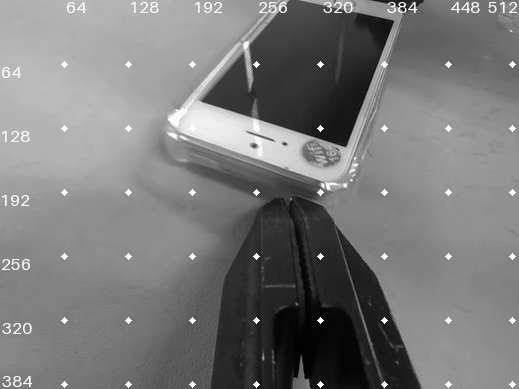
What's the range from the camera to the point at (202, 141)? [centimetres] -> 9.9 cm
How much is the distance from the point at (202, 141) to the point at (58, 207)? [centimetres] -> 5.0 cm
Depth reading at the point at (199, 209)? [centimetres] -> 10.3 cm
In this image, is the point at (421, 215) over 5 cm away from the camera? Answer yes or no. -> yes
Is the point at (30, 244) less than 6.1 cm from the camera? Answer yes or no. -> no
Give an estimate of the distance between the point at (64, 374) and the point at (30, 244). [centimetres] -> 3.9 cm
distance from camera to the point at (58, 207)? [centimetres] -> 9.9 cm
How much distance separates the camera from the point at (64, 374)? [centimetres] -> 7.5 cm
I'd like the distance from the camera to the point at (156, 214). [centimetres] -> 10.1 cm
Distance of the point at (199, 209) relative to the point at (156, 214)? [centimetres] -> 1.3 cm
